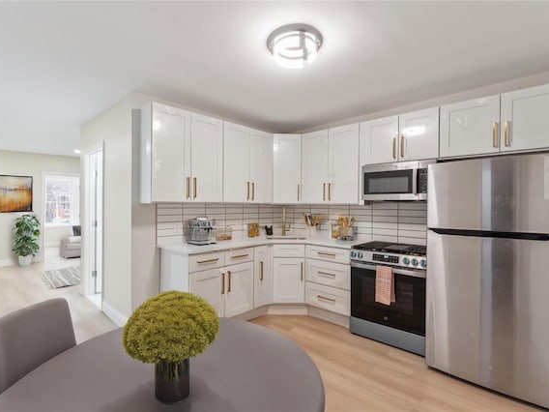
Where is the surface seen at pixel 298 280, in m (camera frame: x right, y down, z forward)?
(0.29, 0.92, 3.63)

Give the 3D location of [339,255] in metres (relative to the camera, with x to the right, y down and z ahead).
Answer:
(0.72, 0.55, 3.31)

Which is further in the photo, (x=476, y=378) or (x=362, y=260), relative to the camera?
(x=362, y=260)

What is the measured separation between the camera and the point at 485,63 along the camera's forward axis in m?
2.41

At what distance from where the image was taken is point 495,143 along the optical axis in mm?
2477

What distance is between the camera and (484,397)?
220 centimetres

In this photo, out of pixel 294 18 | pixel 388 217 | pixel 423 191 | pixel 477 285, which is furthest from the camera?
pixel 388 217

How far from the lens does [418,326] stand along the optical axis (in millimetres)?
2709

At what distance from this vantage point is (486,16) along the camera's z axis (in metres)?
1.83

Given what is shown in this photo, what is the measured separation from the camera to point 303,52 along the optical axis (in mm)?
1988

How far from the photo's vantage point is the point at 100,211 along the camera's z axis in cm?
405

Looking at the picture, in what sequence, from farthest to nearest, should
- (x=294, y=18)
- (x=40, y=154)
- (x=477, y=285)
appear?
(x=40, y=154) > (x=477, y=285) > (x=294, y=18)

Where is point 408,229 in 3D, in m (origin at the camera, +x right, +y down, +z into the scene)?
(1.48, 0.26, 3.31)

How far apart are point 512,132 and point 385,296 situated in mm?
1737

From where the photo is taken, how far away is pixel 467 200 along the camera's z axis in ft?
7.64

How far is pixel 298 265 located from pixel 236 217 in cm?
105

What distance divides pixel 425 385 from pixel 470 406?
0.30m

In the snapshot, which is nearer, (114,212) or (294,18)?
(294,18)

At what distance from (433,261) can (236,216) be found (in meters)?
2.37

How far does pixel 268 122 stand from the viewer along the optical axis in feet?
13.4

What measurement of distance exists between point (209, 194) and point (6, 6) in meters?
2.05

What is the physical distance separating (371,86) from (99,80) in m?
2.56

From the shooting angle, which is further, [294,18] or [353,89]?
[353,89]
